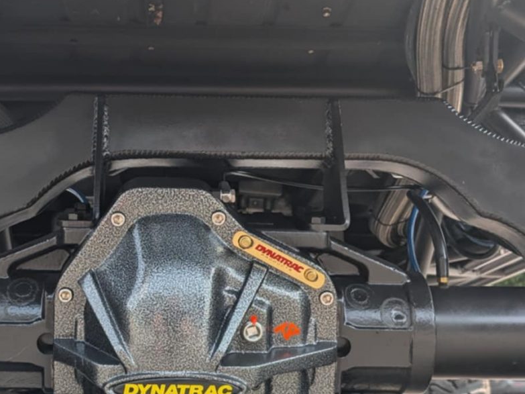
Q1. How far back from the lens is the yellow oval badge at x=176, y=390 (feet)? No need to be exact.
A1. From the lens, the yellow oval badge at x=176, y=390 is about 4ft away.

